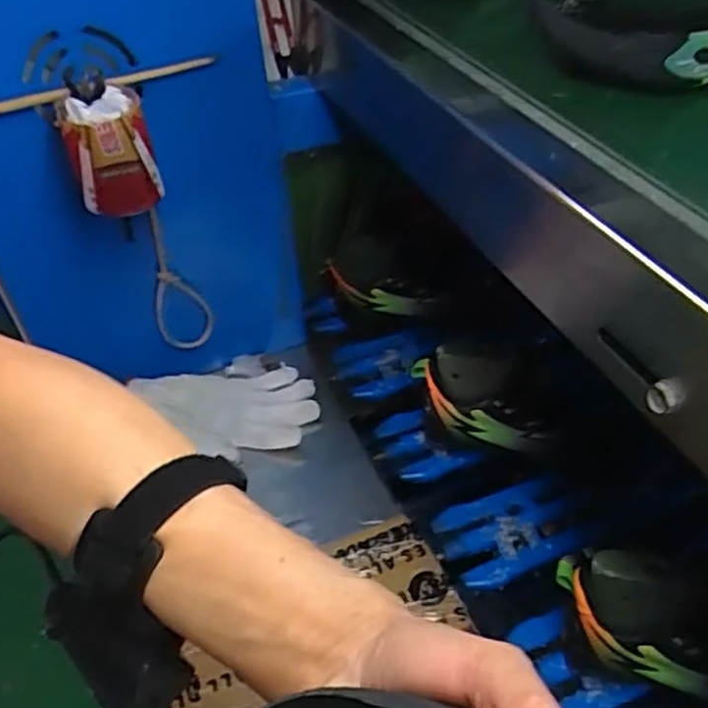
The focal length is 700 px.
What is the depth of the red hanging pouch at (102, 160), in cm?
58.3
